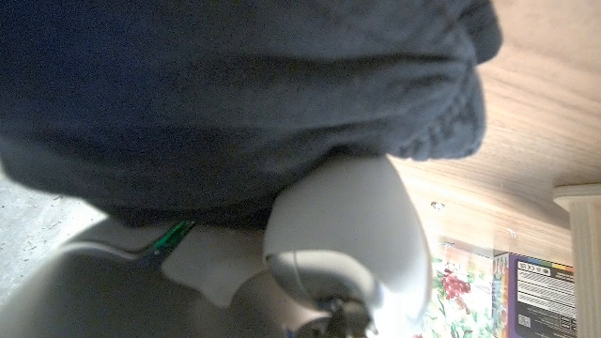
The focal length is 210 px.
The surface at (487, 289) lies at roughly 64.6 centimetres from the camera.
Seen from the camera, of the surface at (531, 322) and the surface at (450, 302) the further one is the surface at (450, 302).
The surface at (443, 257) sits 62.7 centimetres from the camera.
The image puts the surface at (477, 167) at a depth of 16.8 centimetres.
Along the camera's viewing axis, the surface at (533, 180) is 16.0 centimetres out.
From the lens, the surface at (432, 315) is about 63.3 centimetres away.
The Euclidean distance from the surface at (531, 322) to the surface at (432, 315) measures 38.0 centimetres.
